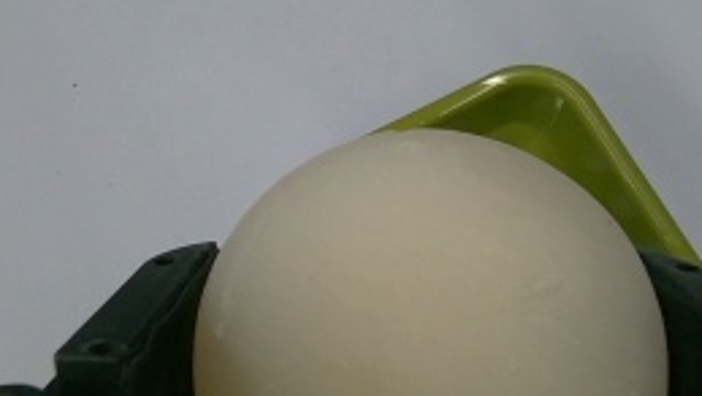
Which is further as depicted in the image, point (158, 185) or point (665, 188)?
point (158, 185)

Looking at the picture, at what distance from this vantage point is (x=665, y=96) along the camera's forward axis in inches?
7.92

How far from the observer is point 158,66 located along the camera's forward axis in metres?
0.231

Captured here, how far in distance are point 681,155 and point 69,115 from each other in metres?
0.221

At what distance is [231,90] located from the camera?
0.732 ft

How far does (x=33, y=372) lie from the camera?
0.197 metres

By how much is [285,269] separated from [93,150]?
0.174 metres

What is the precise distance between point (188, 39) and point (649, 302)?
0.660ft

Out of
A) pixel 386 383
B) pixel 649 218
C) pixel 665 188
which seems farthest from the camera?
pixel 665 188

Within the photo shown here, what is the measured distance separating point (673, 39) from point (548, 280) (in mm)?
175

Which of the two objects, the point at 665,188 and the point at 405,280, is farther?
the point at 665,188

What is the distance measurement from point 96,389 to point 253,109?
166 mm

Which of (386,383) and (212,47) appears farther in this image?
(212,47)

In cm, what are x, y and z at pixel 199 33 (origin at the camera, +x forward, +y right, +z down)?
(23.3, -5.9, -6.3)

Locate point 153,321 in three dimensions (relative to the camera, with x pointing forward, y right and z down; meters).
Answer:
(0.071, -0.024, 0.015)

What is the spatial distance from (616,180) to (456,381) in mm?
118

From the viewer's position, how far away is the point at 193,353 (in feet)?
0.261

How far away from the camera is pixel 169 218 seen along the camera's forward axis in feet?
0.688

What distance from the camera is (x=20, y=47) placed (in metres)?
0.243

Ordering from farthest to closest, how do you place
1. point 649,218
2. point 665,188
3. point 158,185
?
point 158,185 → point 665,188 → point 649,218

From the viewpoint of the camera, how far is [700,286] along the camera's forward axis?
0.079m

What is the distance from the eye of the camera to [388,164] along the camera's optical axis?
80 mm

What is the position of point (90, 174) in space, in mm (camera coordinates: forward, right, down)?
(219, -96, -8)
